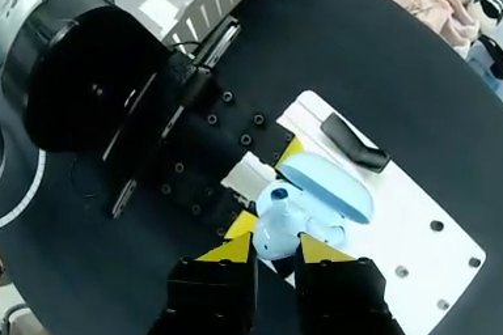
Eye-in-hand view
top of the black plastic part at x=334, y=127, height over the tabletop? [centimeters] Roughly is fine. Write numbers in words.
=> four centimetres
